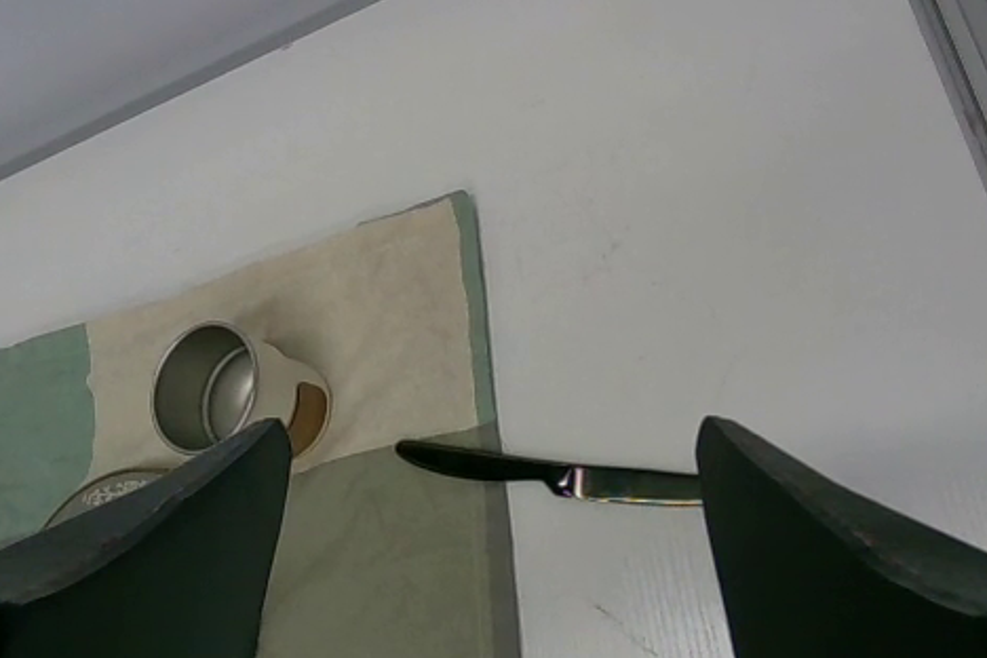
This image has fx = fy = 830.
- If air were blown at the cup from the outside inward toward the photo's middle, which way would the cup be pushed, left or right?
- right
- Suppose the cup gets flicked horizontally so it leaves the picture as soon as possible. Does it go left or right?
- left
